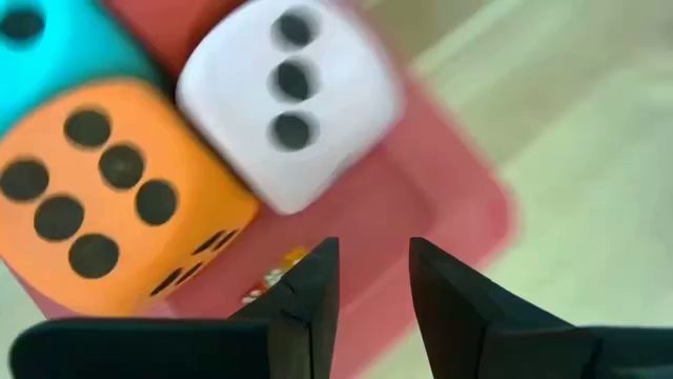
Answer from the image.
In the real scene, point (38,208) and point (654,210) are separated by 34.1 cm, point to point.
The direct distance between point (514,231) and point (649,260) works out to 9.7 cm.
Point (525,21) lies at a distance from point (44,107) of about 27.6 cm.
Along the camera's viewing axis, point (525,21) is 23.4 cm out.
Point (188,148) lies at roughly 12.7 cm from the camera.
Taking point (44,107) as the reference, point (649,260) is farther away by 10.6 cm.
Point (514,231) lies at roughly 22.1 cm from the camera.
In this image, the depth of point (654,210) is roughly 23.1 cm.
